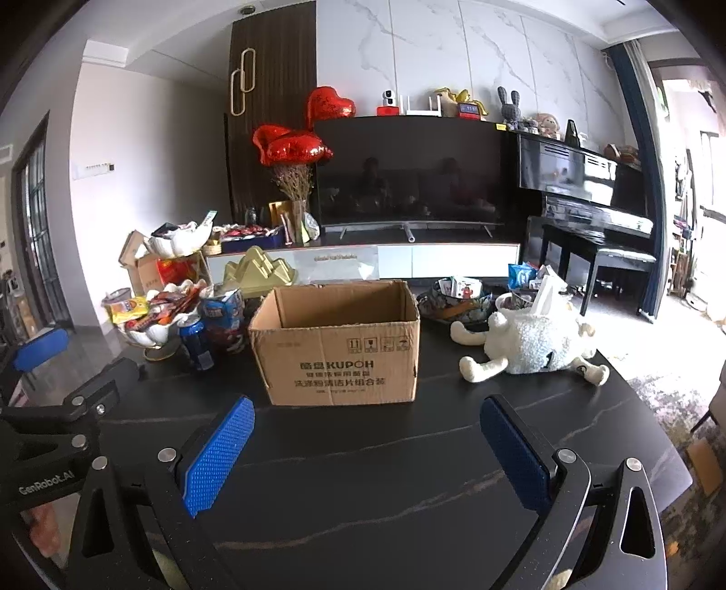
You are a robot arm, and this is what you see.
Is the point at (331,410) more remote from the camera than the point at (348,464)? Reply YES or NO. YES
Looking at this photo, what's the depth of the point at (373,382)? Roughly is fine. I'd say 0.4 m.
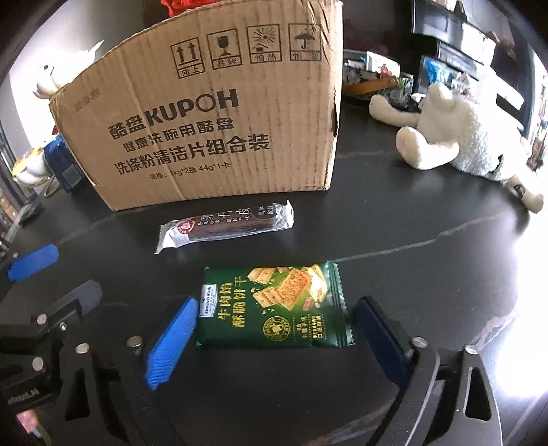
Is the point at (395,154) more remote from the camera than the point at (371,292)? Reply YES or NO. YES
